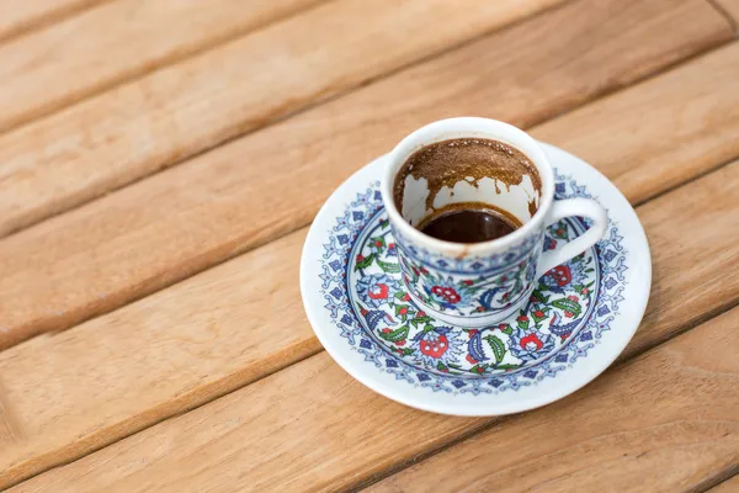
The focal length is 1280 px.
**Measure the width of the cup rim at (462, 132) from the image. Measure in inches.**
2.3 inches.

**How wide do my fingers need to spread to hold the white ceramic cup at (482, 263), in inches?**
2.6 inches.

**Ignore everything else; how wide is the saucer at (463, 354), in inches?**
4.6 inches.

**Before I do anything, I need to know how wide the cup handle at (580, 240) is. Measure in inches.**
0.7 inches.

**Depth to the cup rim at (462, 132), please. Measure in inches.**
17.4 inches.

